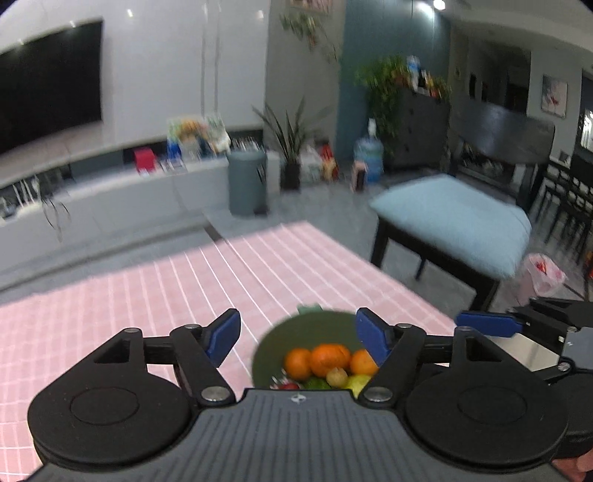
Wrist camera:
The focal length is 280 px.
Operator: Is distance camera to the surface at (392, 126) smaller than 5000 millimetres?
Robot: Yes.
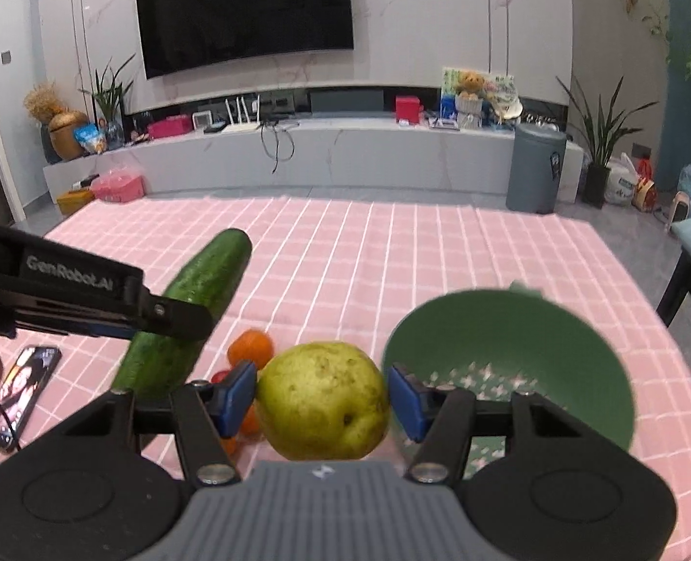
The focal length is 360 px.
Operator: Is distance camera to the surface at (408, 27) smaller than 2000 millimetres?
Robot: Yes.
